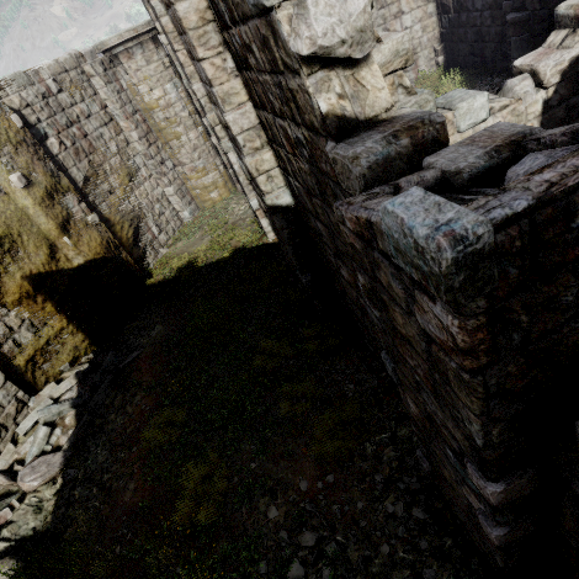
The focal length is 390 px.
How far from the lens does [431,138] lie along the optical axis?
2.83 metres

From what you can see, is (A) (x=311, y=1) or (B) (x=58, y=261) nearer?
(A) (x=311, y=1)

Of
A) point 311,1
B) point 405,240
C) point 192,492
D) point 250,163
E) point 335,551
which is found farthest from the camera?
point 192,492

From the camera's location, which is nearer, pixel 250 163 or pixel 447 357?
pixel 447 357

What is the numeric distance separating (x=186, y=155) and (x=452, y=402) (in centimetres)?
1450

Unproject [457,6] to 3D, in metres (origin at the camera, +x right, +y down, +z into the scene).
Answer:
(5.96, -9.98, 13.55)

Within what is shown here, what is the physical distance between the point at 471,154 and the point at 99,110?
13.4m

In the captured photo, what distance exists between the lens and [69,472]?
7.98m

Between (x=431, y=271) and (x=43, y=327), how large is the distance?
1093cm

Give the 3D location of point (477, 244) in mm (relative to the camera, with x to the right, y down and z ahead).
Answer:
(635, -153, 1299)

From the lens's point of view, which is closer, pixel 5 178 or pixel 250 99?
pixel 250 99

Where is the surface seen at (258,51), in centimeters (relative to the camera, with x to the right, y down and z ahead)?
(-30, -234, 386)

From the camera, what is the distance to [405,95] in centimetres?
637

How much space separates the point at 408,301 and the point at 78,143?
1261 cm

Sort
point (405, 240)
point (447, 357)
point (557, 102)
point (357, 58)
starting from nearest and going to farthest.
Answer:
point (405, 240) → point (447, 357) → point (357, 58) → point (557, 102)

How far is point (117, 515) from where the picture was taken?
6763mm

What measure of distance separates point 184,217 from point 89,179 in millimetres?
4101

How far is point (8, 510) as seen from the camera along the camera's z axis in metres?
7.56

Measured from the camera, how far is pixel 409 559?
14.5ft

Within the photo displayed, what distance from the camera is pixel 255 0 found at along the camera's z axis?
3063 mm

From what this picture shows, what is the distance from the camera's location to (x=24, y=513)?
24.8ft

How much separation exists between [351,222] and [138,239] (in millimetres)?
12420

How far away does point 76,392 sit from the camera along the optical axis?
960cm
